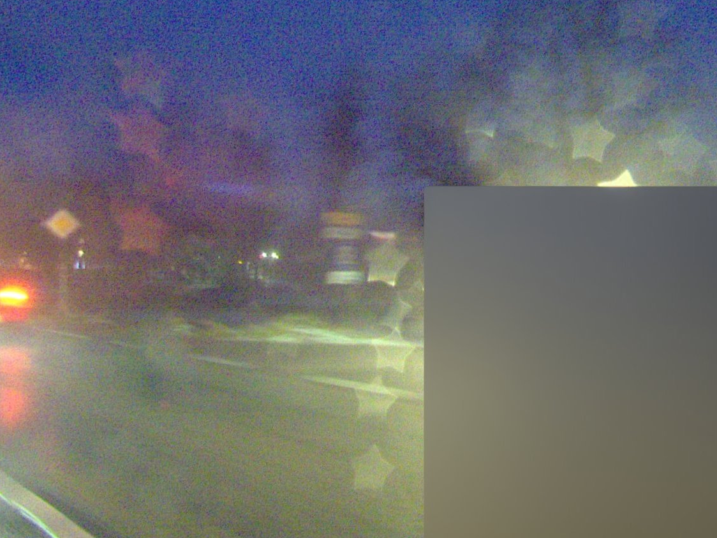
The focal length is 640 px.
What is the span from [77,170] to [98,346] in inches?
927

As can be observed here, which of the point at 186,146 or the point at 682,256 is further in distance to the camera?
the point at 186,146

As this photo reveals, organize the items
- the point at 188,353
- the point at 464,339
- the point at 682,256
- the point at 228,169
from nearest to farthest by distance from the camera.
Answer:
1. the point at 682,256
2. the point at 188,353
3. the point at 464,339
4. the point at 228,169

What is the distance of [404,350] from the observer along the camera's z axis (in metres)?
11.7

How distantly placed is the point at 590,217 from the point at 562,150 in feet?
11.4

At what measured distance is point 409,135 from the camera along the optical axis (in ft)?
74.7

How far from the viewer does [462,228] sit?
22850 mm

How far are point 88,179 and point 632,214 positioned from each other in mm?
24906

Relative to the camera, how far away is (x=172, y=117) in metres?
29.0

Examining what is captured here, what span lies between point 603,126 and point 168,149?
19838 mm

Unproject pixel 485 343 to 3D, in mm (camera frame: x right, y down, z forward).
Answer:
(2579, 1473, 12767)

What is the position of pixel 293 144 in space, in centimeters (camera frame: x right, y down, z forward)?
(-236, -447, 2381)

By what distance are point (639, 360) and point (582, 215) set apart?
831 inches

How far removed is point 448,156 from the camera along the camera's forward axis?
921 inches

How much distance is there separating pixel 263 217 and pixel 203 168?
347 centimetres

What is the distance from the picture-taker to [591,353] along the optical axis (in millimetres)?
8180

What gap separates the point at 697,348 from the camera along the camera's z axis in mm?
9577

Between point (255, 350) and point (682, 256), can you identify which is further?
point (255, 350)

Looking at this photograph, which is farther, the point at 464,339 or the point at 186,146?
the point at 186,146

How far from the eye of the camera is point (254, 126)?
81.3 feet

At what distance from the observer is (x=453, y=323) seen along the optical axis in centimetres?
1563

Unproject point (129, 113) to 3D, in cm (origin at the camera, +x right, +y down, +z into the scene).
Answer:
(-1015, -675, 2971)

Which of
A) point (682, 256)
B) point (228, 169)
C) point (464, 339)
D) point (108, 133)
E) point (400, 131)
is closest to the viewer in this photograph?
point (682, 256)
